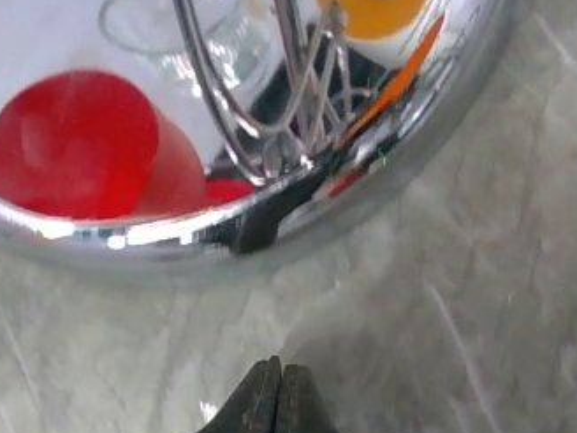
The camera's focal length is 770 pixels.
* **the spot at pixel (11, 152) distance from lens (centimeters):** 14.5
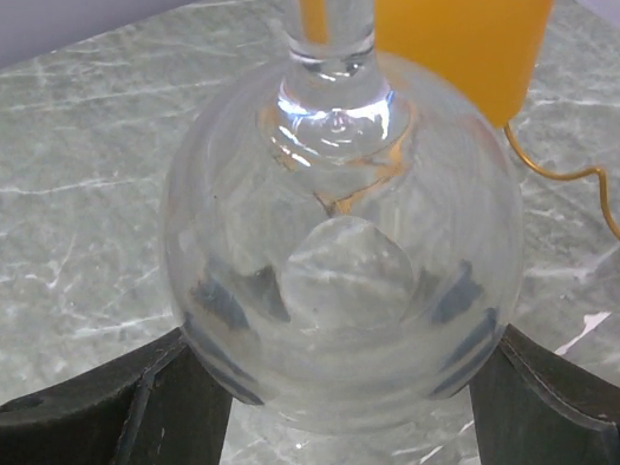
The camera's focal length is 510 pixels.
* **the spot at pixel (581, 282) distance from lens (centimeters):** 35.3
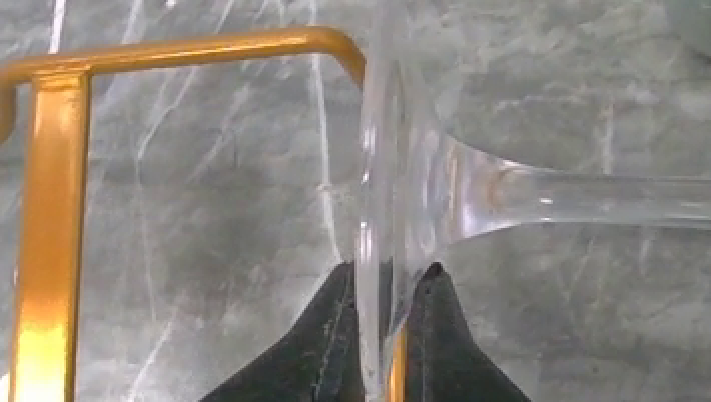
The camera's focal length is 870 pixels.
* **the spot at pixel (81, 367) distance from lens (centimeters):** 20.8
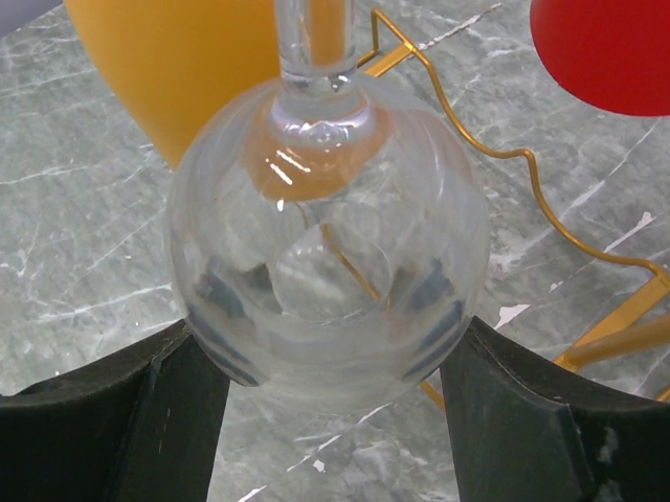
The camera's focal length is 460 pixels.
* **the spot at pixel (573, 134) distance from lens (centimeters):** 34.2
